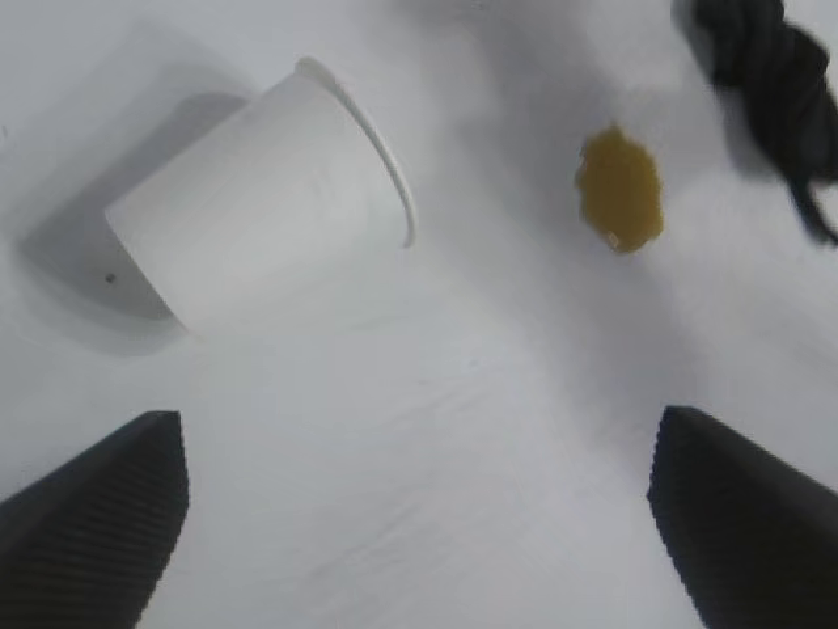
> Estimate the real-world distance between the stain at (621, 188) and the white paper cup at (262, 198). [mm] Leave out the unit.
168
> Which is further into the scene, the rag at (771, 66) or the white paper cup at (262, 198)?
rag
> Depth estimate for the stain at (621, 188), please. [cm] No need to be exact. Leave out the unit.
29
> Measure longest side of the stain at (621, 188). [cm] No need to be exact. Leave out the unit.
5
